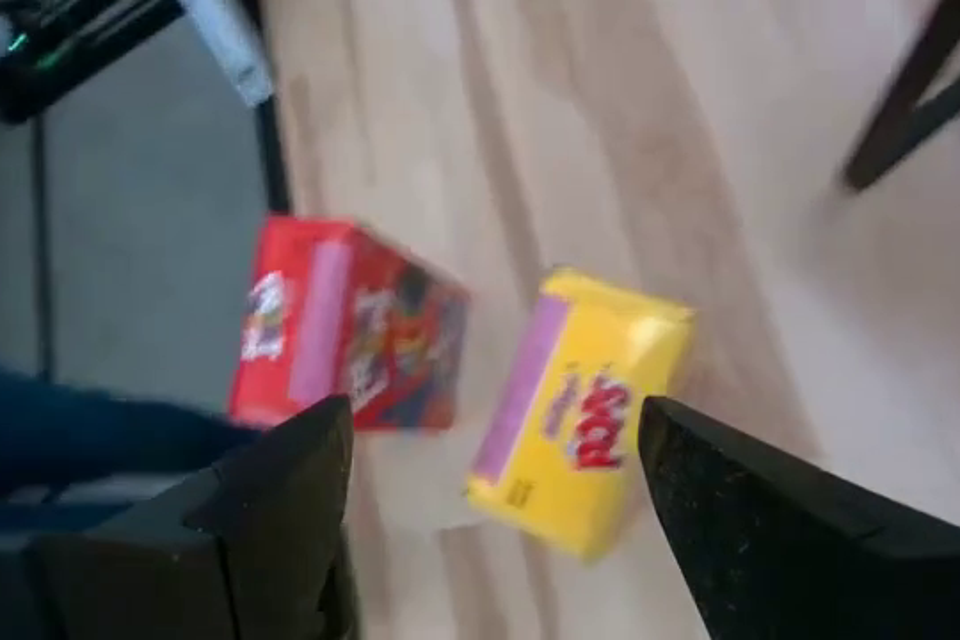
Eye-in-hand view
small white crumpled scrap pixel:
can't see any small white crumpled scrap
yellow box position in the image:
(x=584, y=418)
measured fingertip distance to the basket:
basket not found
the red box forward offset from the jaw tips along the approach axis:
89 millimeters
